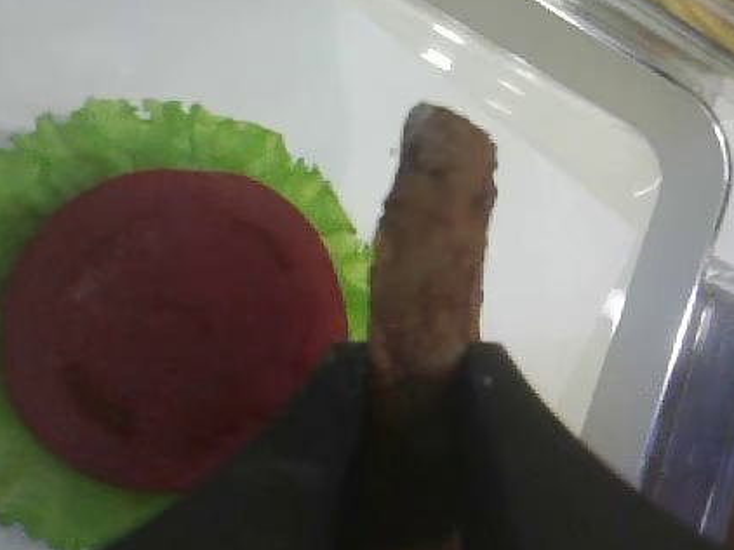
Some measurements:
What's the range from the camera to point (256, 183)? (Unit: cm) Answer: 22.5cm.
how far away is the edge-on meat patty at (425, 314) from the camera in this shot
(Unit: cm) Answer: 11.2cm.
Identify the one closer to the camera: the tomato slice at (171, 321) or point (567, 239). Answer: The tomato slice at (171, 321).
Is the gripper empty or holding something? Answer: Holding something
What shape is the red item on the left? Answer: It is round, like a flat disc.
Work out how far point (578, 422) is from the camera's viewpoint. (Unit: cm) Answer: 29.1cm.
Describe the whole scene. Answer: A dark gripper holds a brown, patty-like item on its edge over a white surface with a silver rim. To the left, a round red slice rests on a frilly green lettuce leaf. Parts of other objects show at the right edge and top right corner.
